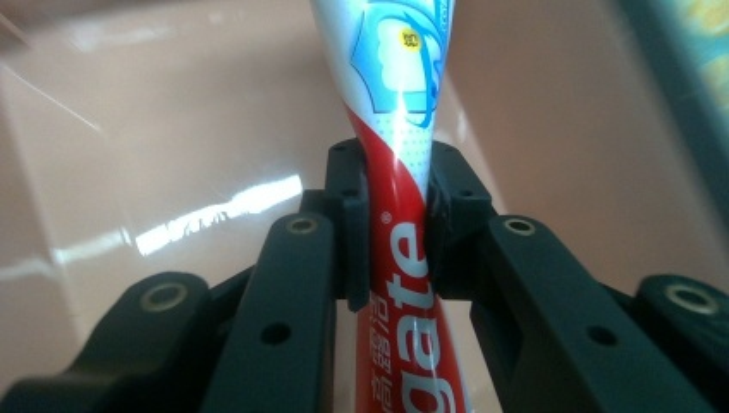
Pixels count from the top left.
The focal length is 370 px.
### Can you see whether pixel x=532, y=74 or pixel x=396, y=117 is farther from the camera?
Pixel x=532, y=74 is more distant.

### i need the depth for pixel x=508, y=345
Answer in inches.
About 2.9 inches from the camera.

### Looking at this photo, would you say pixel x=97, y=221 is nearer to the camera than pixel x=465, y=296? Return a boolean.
false

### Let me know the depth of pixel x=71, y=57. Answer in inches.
Close to 5.4 inches.

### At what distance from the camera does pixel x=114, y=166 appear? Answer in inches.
5.3 inches, roughly.

